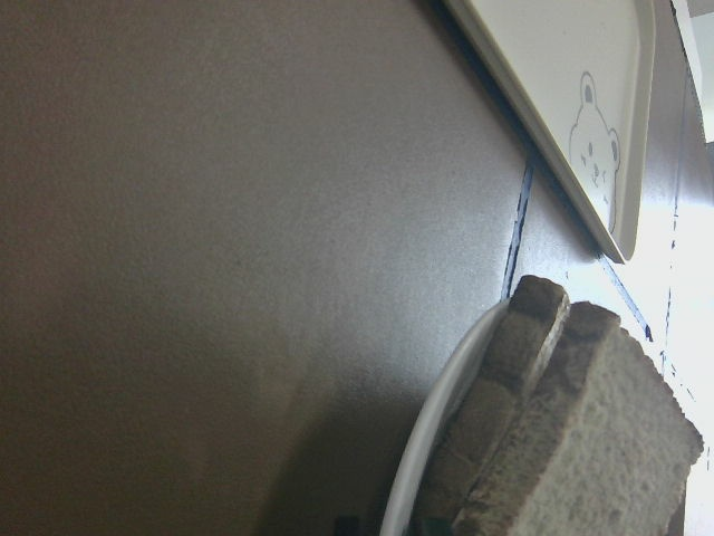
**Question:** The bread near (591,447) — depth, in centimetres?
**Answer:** approximately 16.3 centimetres

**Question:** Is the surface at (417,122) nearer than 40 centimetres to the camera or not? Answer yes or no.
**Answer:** yes

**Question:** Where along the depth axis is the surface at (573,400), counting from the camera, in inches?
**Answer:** approximately 6.2 inches

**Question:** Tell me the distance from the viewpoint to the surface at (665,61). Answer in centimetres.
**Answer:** approximately 56.1 centimetres

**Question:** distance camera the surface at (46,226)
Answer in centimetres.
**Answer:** approximately 10.3 centimetres

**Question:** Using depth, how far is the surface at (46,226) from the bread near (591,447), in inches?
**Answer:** approximately 6.4 inches

